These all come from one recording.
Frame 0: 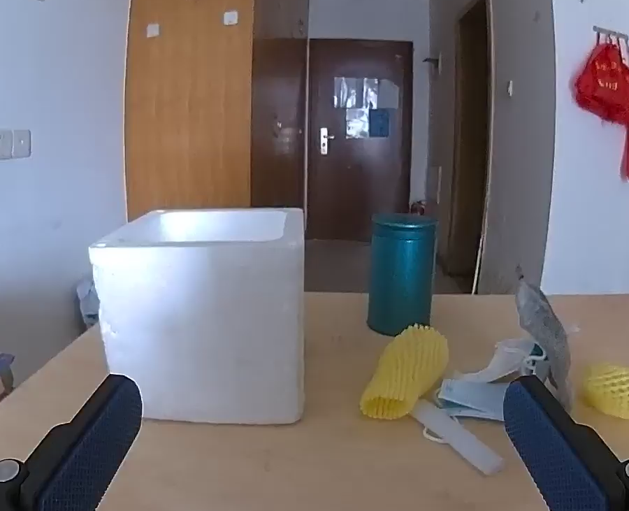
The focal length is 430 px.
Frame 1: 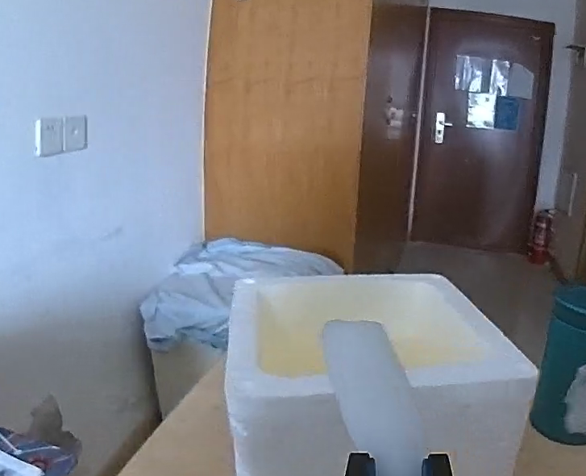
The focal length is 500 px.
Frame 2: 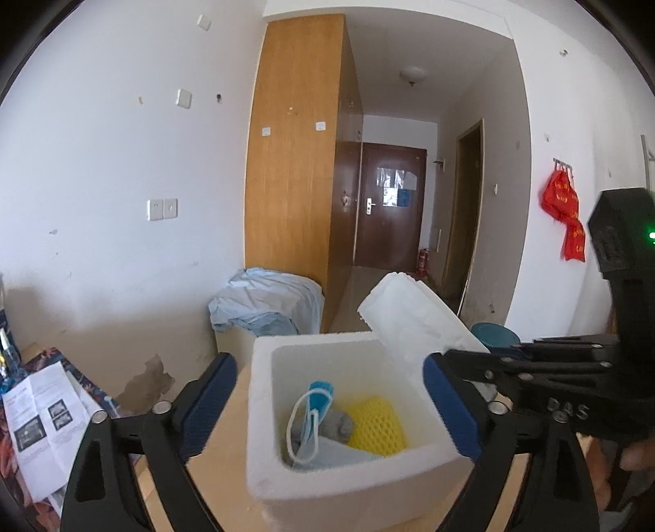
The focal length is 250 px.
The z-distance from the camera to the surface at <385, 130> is 3.36 m.
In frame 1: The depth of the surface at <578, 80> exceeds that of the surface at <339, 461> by 2.95 m.
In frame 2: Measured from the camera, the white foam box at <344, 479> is 0.11 m away.
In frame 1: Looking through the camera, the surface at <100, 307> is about 1.33 m away.
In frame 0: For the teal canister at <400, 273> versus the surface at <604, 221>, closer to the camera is the teal canister at <400, 273>.
